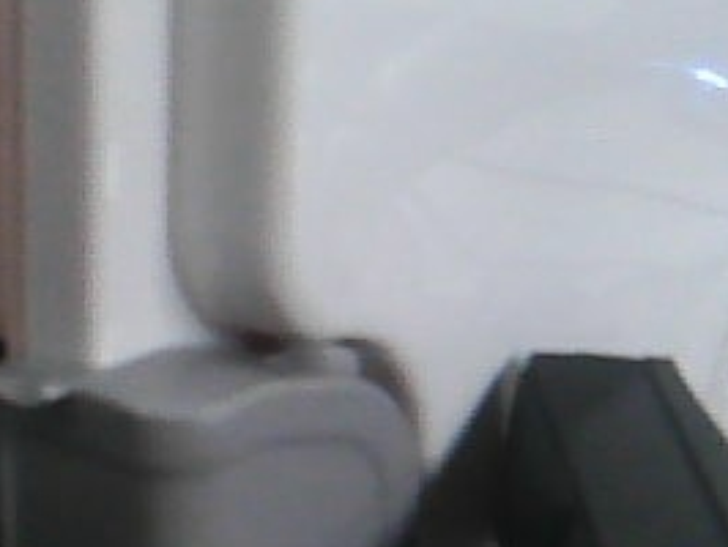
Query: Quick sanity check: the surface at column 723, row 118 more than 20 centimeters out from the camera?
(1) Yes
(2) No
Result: (2)
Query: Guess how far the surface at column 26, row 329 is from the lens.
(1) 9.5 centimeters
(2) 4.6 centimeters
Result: (1)
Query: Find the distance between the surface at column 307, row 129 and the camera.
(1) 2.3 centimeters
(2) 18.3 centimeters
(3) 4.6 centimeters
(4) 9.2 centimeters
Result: (4)
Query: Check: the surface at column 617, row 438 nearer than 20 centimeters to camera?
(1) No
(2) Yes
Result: (2)
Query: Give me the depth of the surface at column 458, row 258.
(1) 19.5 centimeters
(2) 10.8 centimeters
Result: (2)
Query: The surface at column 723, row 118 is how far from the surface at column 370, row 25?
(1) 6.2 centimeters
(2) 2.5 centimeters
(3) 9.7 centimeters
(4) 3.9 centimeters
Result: (1)
